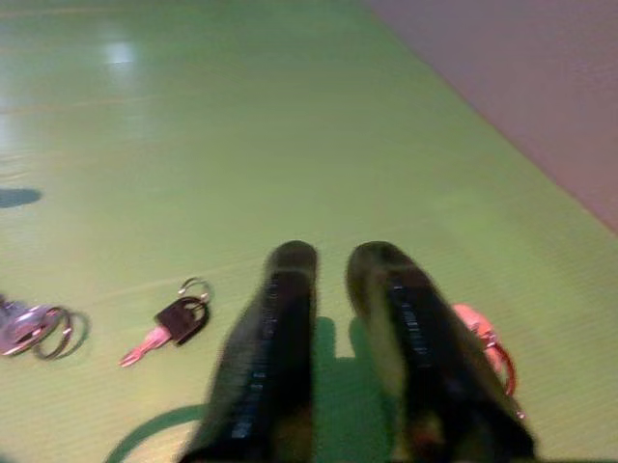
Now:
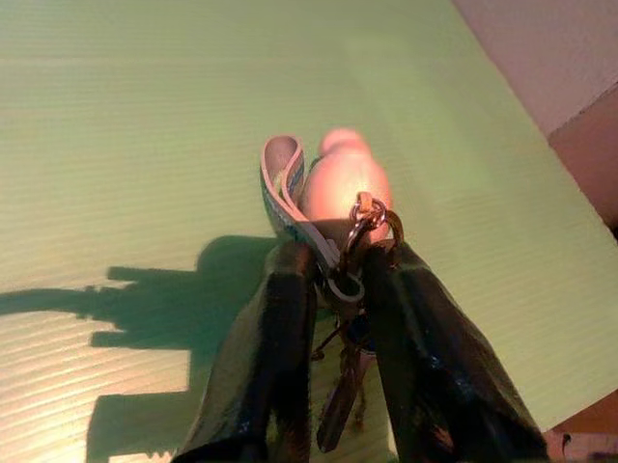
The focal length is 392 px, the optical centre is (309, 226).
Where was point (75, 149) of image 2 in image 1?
hidden
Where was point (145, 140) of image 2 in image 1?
hidden
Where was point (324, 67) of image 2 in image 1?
[419, 228]
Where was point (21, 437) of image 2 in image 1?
out of view
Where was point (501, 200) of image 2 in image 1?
[603, 319]
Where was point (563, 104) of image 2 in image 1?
out of view
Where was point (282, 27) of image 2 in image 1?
[381, 204]
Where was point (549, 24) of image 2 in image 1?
[605, 159]
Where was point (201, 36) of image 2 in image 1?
[326, 225]
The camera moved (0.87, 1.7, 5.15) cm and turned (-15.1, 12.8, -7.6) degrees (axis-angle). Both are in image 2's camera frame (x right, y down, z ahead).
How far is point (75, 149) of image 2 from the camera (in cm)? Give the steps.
In image 1: hidden, so can't triangulate
Depth by eye ≈ 12.0 cm
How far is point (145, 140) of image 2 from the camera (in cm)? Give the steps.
In image 1: hidden, so can't triangulate
Depth by eye ≈ 12.8 cm
